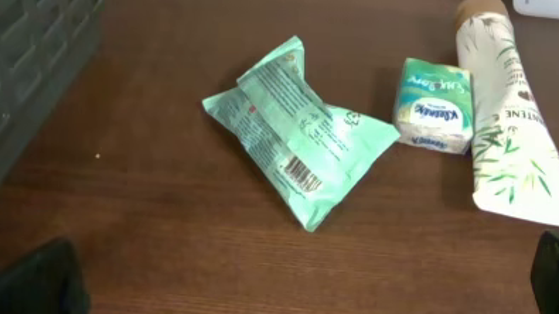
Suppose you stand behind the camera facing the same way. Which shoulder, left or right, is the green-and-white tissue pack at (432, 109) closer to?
Right.
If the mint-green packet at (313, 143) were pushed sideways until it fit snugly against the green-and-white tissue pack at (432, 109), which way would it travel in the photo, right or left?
Right.
